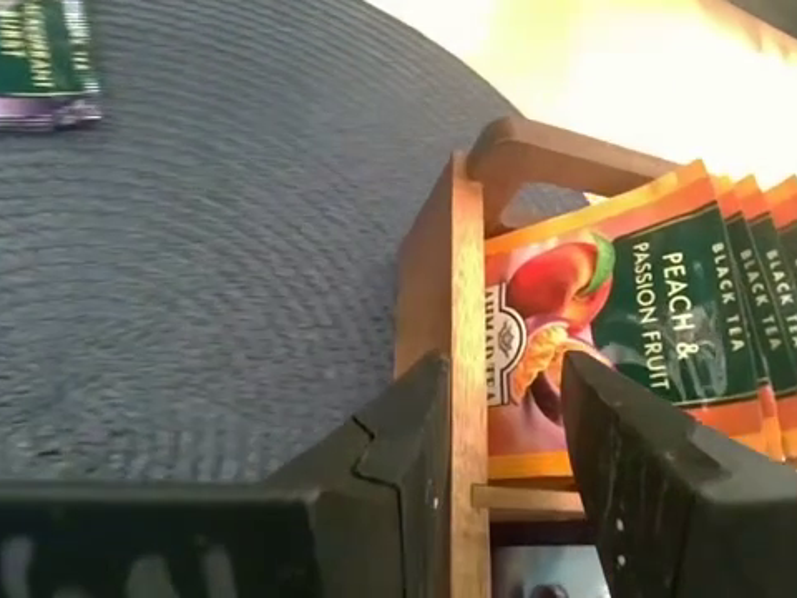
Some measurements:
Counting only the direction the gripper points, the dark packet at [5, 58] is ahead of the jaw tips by 68 mm.
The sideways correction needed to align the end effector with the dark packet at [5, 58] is 136 mm to the left.
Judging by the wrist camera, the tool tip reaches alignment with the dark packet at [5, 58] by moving up.
